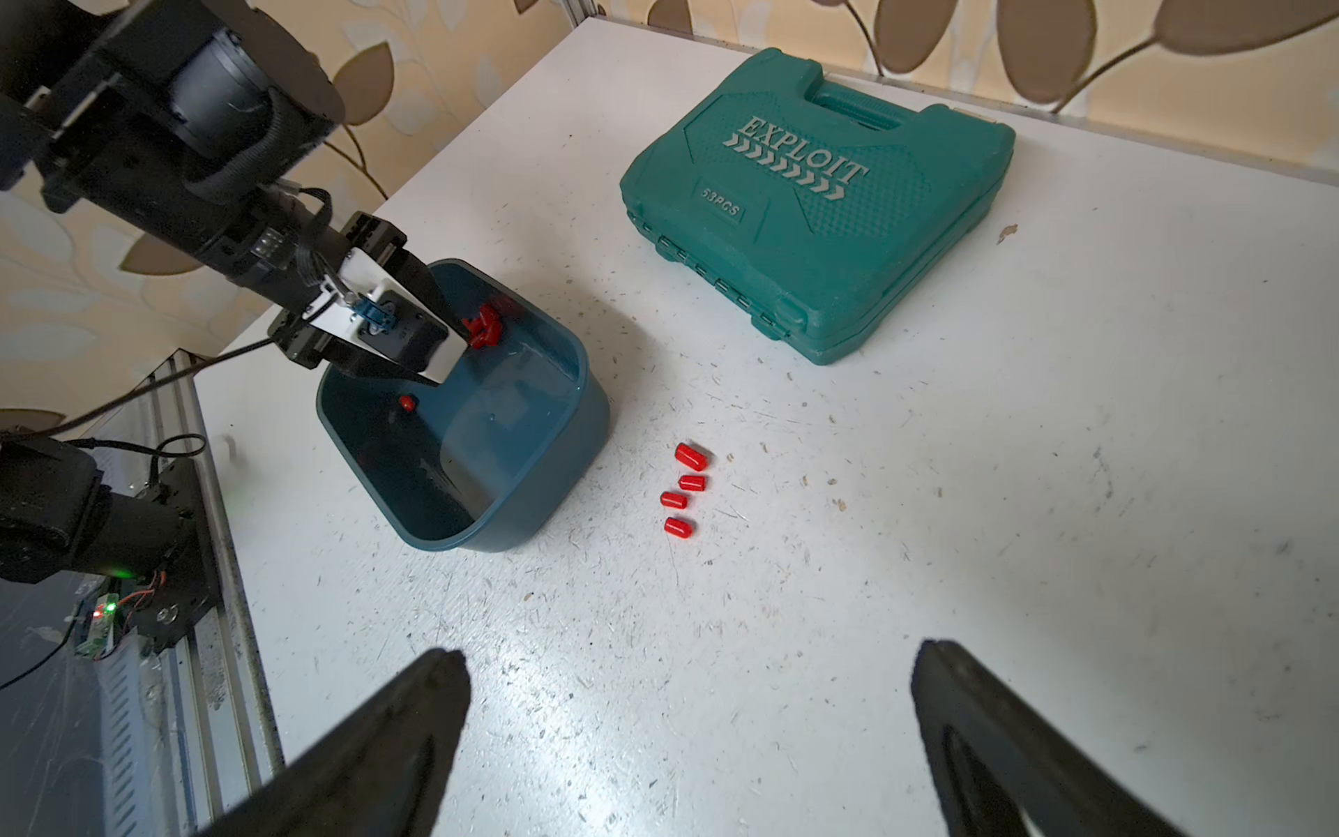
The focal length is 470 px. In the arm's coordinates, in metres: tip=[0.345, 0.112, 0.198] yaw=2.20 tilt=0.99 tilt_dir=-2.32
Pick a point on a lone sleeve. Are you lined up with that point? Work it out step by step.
Lone sleeve: pixel (408, 404)
Going straight down, the gripper lands at: (778, 684)
Offset right in the image ≈ -0.313 m
Offset up in the image ≈ 0.206 m
Image right, in the arm's axes = (cos(yaw), sin(yaw)) = (cos(2.20), sin(2.20)) = (-0.589, 0.808)
Image up, in the arm's axes = (-sin(yaw), cos(yaw)) = (-0.808, -0.589)
Move = offset right * image right + offset up * image up = -0.313 * (-0.589, 0.808) + 0.206 * (-0.808, -0.589) = (0.018, -0.374) m
Goal = tip + move = (0.345, 0.112) + (0.018, -0.374) = (0.363, -0.262) m
Distance to move = sqrt(0.018^2 + (-0.374)^2) = 0.374 m
Lined up (within 0.02 m)? 0.374 >= 0.02, so no
